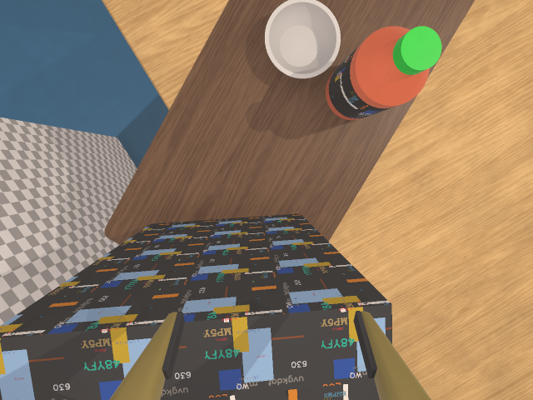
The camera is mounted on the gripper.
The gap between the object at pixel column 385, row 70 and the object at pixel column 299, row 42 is 0.7 cm.
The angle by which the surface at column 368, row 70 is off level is 56 degrees.
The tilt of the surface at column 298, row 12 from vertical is 33 degrees.
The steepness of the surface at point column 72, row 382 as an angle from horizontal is 0 degrees.
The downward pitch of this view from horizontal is 82 degrees.
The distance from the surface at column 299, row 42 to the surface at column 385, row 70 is 14.3 cm.
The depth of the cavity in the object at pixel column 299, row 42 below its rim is 2.3 cm.
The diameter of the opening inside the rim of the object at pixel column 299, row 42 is 7.2 cm.
